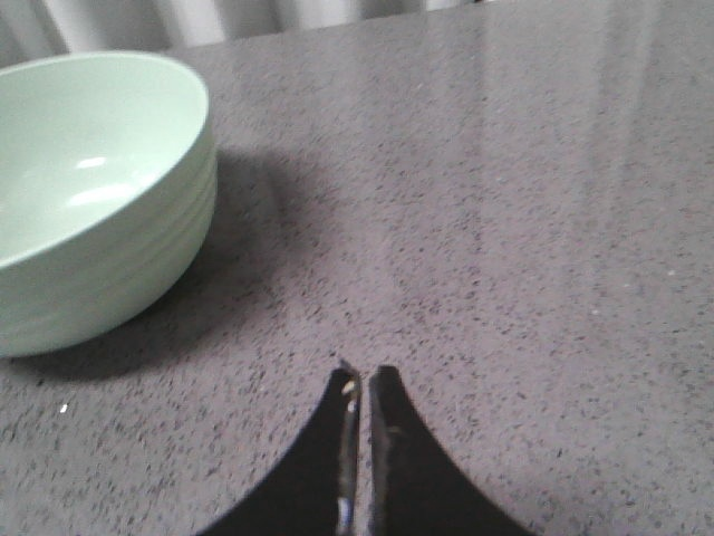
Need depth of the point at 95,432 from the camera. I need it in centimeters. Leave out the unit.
25.3
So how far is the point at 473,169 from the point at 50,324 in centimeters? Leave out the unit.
26.1
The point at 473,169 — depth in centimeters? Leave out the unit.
36.6
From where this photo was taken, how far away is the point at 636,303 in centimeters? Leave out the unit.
27.1
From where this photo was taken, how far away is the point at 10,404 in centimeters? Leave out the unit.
26.9
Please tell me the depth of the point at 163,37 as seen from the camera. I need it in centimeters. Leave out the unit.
59.4
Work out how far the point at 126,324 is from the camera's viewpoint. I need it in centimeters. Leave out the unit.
30.1
